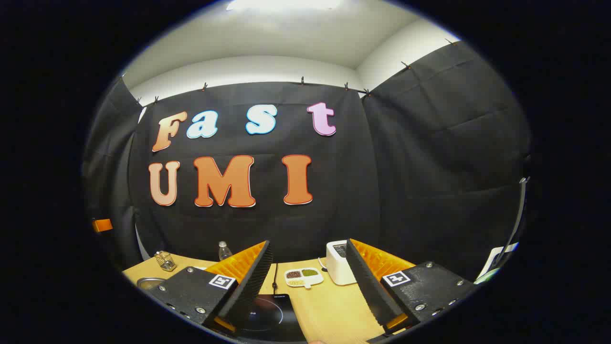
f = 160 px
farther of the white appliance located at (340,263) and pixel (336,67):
pixel (336,67)
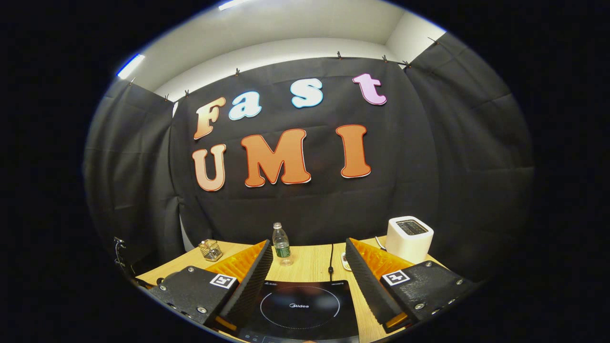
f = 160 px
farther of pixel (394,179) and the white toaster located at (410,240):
pixel (394,179)
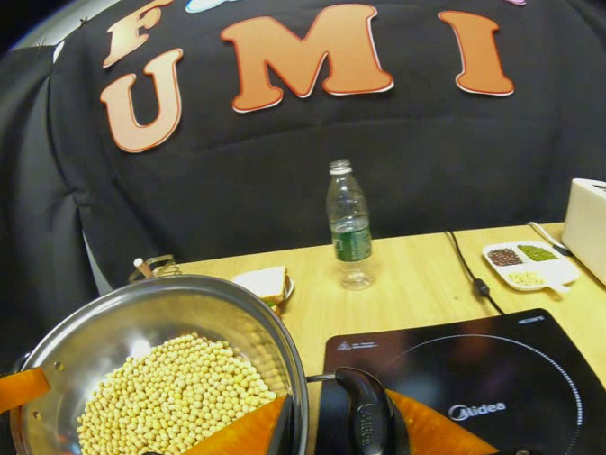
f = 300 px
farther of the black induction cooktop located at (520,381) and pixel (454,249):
pixel (454,249)
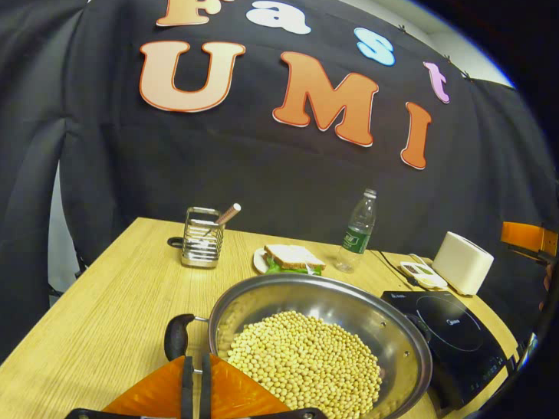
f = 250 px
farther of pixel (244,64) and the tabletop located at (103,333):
pixel (244,64)
